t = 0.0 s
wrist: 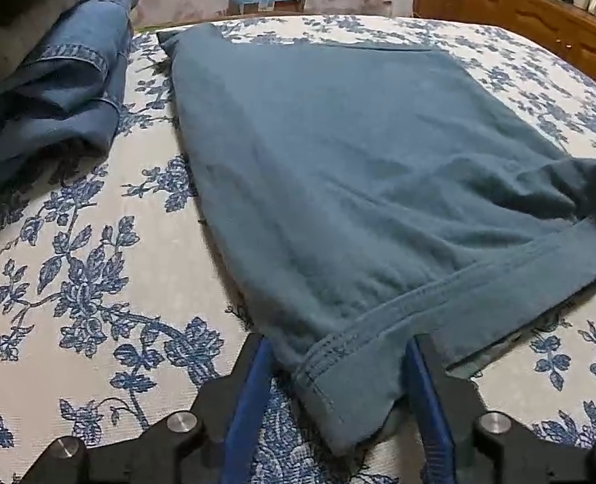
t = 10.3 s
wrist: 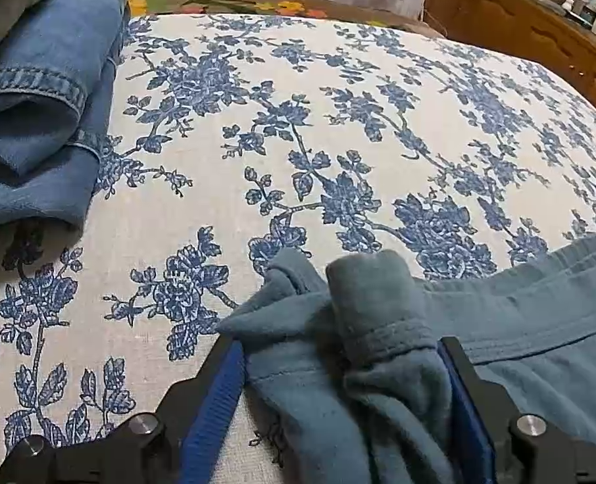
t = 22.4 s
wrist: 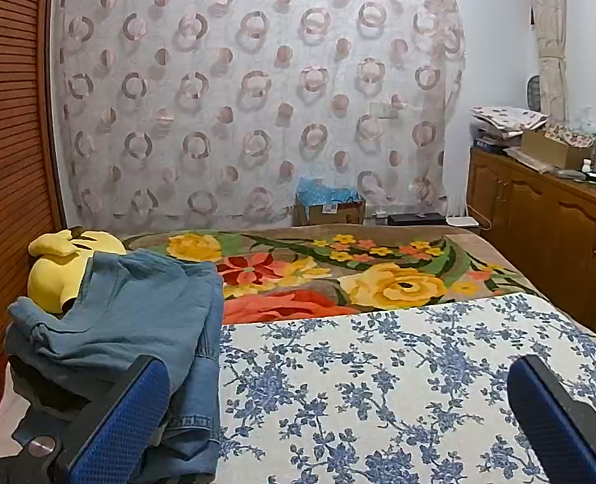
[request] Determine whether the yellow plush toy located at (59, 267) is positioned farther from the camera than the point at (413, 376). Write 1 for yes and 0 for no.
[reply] 1
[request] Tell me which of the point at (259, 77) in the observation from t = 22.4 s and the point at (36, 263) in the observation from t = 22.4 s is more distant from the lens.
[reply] The point at (259, 77) in the observation from t = 22.4 s
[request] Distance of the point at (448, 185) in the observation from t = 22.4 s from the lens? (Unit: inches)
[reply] 88.6 inches
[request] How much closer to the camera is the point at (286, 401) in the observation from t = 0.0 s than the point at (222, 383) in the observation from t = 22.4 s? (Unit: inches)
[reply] 11.5 inches
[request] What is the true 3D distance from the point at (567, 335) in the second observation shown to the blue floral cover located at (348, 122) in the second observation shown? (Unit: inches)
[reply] 6.2 inches
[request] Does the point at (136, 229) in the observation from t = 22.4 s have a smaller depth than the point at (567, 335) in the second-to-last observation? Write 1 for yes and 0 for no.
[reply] 0
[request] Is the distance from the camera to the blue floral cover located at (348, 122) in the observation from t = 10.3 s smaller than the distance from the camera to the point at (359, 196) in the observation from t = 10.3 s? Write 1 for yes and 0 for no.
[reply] 0
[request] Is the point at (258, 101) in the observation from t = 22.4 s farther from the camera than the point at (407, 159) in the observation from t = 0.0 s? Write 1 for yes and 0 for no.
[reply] 1
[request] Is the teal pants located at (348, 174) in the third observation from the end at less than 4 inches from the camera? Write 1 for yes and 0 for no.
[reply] 0
